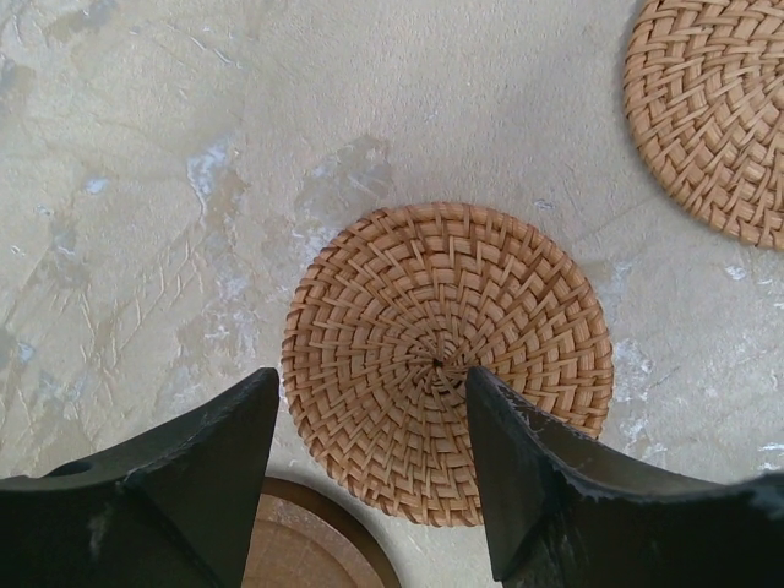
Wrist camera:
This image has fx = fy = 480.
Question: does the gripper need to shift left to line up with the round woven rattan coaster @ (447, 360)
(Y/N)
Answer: N

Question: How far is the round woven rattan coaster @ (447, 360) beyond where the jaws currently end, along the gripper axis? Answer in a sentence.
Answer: The along-axis distance from the fingertips to the round woven rattan coaster @ (447, 360) works out to 0.6 cm.

